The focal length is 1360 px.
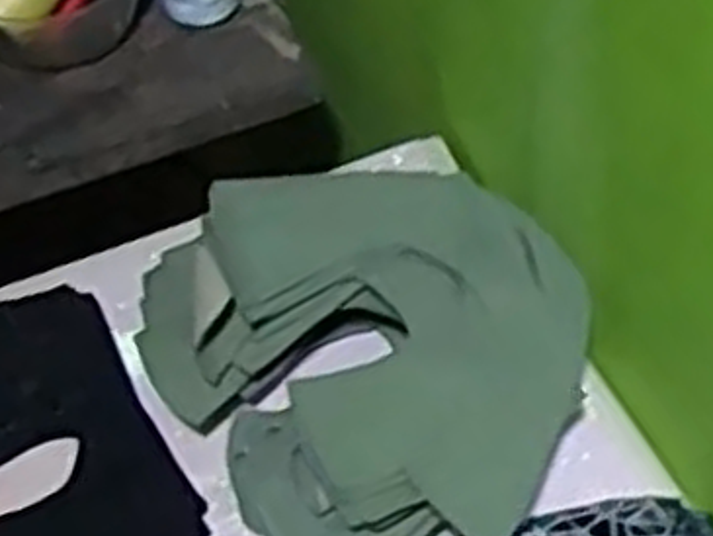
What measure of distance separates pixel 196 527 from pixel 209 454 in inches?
1.50

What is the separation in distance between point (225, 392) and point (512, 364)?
0.436 feet

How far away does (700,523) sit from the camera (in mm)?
596

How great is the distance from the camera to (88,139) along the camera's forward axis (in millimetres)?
776

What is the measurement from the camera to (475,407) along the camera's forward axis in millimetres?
579

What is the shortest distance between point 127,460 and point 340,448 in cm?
12.8

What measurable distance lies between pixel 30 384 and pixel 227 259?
4.87 inches

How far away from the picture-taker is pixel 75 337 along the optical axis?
0.663 m

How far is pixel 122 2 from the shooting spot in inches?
30.98

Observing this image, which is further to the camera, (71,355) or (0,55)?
(0,55)

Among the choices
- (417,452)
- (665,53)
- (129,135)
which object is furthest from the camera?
(129,135)

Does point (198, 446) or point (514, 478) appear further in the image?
point (198, 446)

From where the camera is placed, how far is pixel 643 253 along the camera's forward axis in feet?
1.897

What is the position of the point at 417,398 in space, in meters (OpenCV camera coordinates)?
(0.026, 0.055, 0.582)

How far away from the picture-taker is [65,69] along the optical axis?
814mm

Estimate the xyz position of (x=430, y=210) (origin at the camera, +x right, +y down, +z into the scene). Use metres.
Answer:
(0.035, -0.027, 0.637)

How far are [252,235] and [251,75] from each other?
0.209 meters

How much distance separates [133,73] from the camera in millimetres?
811

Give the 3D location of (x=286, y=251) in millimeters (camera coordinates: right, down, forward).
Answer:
(-32, -8, 621)

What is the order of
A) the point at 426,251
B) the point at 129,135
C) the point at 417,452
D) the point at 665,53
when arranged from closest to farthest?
the point at 665,53 < the point at 417,452 < the point at 426,251 < the point at 129,135

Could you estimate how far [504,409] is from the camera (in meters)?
0.581

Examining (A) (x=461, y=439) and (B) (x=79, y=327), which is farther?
(B) (x=79, y=327)

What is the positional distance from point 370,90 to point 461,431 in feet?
1.120
